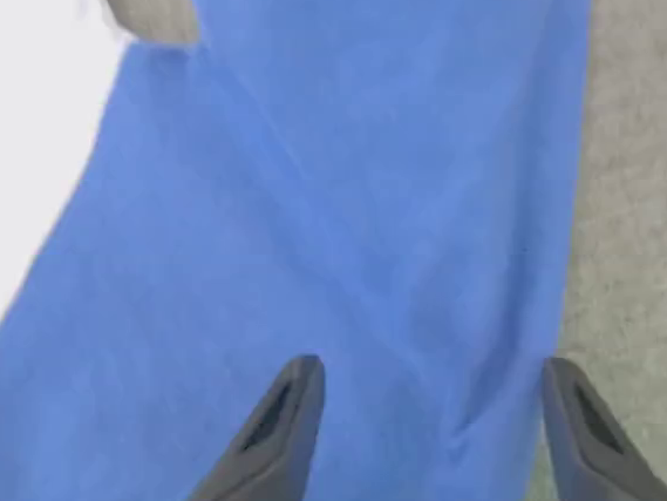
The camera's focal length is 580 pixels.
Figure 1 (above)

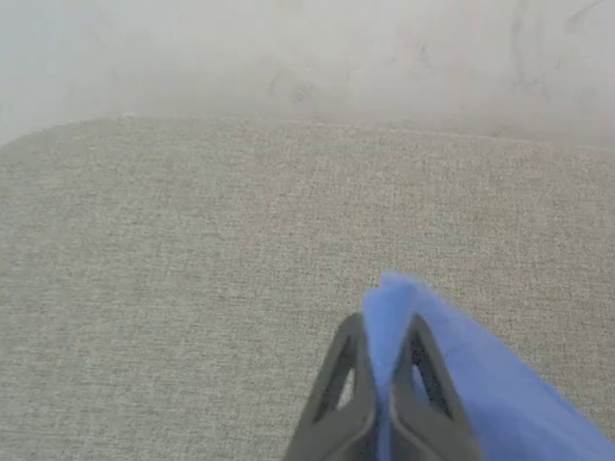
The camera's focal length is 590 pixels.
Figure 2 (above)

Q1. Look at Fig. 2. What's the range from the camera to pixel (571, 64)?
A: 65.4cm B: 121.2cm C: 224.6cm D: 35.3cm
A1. D: 35.3cm

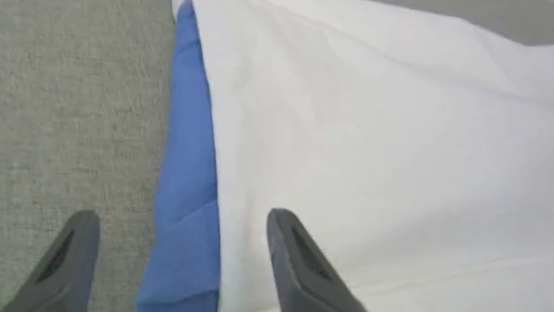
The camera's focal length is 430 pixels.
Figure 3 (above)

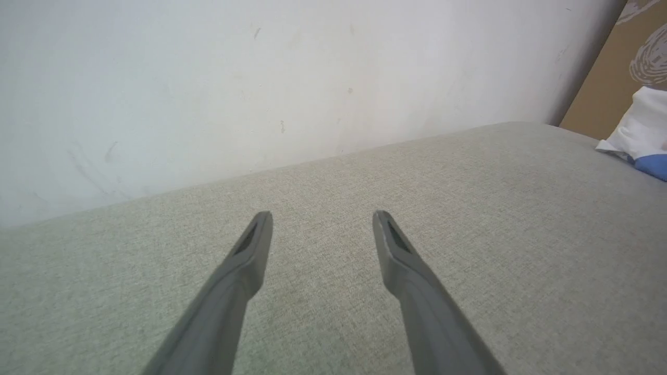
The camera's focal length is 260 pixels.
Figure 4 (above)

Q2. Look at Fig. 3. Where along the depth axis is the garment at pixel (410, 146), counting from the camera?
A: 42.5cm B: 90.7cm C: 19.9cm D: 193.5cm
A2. C: 19.9cm

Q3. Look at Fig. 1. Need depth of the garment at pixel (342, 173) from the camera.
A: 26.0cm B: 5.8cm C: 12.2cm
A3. C: 12.2cm

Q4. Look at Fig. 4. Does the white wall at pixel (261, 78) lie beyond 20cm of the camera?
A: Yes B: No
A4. A: Yes

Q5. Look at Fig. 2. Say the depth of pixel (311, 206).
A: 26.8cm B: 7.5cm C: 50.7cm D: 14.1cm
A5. A: 26.8cm

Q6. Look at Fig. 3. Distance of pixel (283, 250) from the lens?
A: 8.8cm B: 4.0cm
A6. A: 8.8cm

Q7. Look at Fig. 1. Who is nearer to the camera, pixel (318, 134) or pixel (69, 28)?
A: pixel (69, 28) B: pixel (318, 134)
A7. B: pixel (318, 134)

